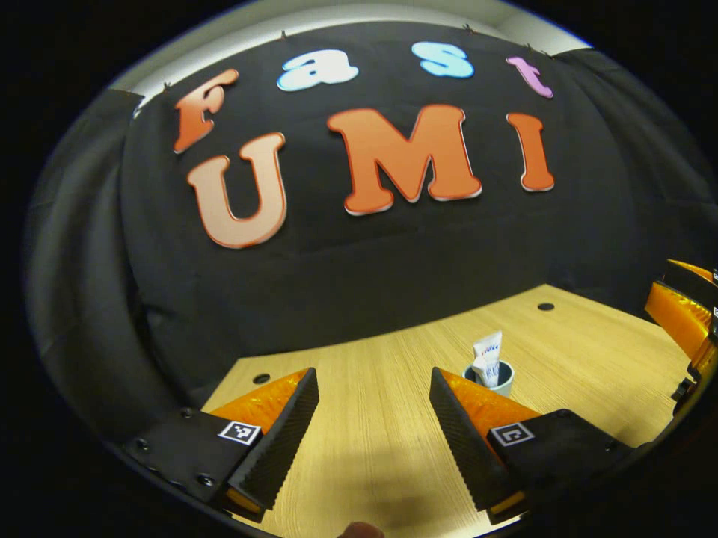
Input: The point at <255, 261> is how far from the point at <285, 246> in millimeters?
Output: 77 mm
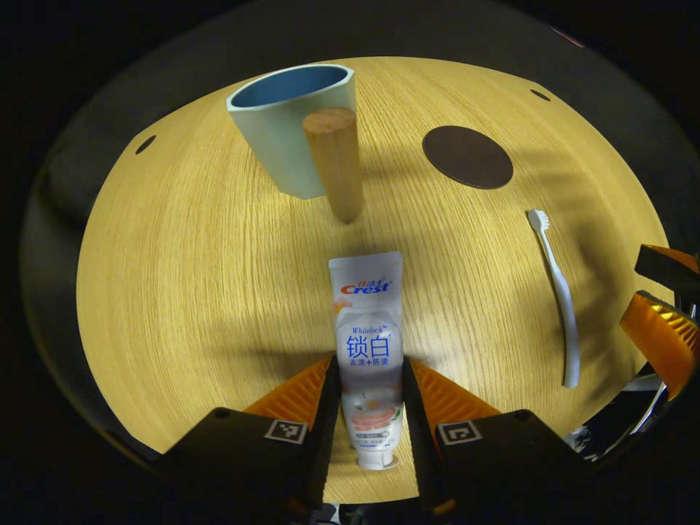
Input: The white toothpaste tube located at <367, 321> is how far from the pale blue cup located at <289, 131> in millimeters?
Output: 131 mm
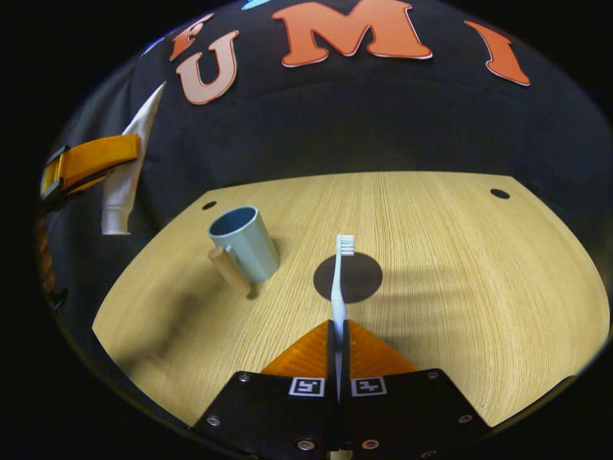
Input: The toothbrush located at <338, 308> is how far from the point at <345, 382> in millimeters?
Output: 79 mm
